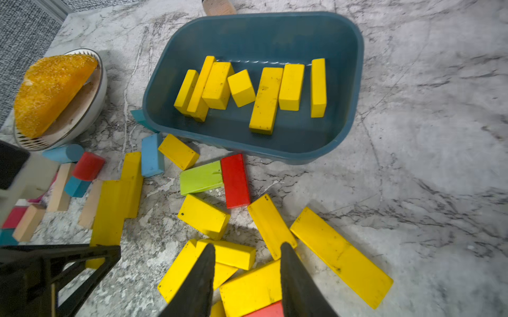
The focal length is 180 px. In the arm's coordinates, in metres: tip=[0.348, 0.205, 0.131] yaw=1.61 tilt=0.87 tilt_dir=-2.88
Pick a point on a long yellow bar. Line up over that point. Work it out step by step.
Long yellow bar: pixel (358, 272)
Where the gripper would land: (273, 242)
Error right in the picture ≈ 0.078 m
Error up in the picture ≈ -0.022 m
Picture right, in the arm's axes = (cos(yaw), sin(yaw)) = (cos(1.61), sin(1.61)) = (-0.039, 0.999)
Picture up, in the arm's axes = (-sin(yaw), cos(yaw)) = (-0.999, -0.039)
Move = error right × picture right + error up × picture up = 0.078 × (-0.039, 0.999) + (-0.022) × (-0.999, -0.039) = (0.019, 0.079) m
Target = tip + move = (0.348, 0.205) + (0.019, 0.079) = (0.367, 0.284) m
Length of the move = √(0.019² + 0.079²) = 0.081 m
Lined up before the move (within 0.02 m)? 0.081 ≥ 0.02, so no
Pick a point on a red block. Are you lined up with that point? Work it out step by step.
Red block: pixel (235, 181)
Where the gripper would land: (273, 242)
Error right in the picture ≈ -0.044 m
Error up in the picture ≈ 0.064 m
Picture right, in the arm's axes = (cos(yaw), sin(yaw)) = (cos(1.61), sin(1.61)) = (-0.039, 0.999)
Picture up, in the arm's axes = (-sin(yaw), cos(yaw)) = (-0.999, -0.039)
Move = error right × picture right + error up × picture up = -0.044 × (-0.039, 0.999) + 0.064 × (-0.999, -0.039) = (-0.062, -0.046) m
Target = tip + move = (0.348, 0.205) + (-0.062, -0.046) = (0.286, 0.159) m
Length of the move = √((-0.062)² + (-0.046)²) = 0.077 m
Lined up (within 0.02 m)? 0.077 ≥ 0.02, so no
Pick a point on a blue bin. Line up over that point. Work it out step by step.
Blue bin: pixel (267, 40)
Where the gripper would land: (273, 242)
Error right in the picture ≈ 0.006 m, after correcting for the viewing angle (in raw pixels, the point is left of the landing spot)
Error up in the picture ≈ 0.236 m
Picture right, in the arm's axes = (cos(yaw), sin(yaw)) = (cos(1.61), sin(1.61)) = (-0.039, 0.999)
Picture up, in the arm's axes = (-sin(yaw), cos(yaw)) = (-0.999, -0.039)
Move = error right × picture right + error up × picture up = 0.006 × (-0.039, 0.999) + 0.236 × (-0.999, -0.039) = (-0.236, -0.003) m
Target = tip + move = (0.348, 0.205) + (-0.236, -0.003) = (0.112, 0.202) m
Length of the move = √((-0.236)² + (-0.003)²) = 0.236 m
Lined up before the move (within 0.02 m)? 0.236 ≥ 0.02, so no
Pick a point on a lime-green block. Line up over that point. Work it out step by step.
Lime-green block: pixel (202, 178)
Where the gripper would land: (273, 242)
Error right in the picture ≈ -0.090 m
Error up in the picture ≈ 0.069 m
Picture right, in the arm's axes = (cos(yaw), sin(yaw)) = (cos(1.61), sin(1.61)) = (-0.039, 0.999)
Picture up, in the arm's axes = (-sin(yaw), cos(yaw)) = (-0.999, -0.039)
Move = error right × picture right + error up × picture up = -0.090 × (-0.039, 0.999) + 0.069 × (-0.999, -0.039) = (-0.065, -0.093) m
Target = tip + move = (0.348, 0.205) + (-0.065, -0.093) = (0.283, 0.112) m
Length of the move = √((-0.065)² + (-0.093)²) = 0.113 m
Lined up before the move (within 0.02 m)? 0.113 ≥ 0.02, so no
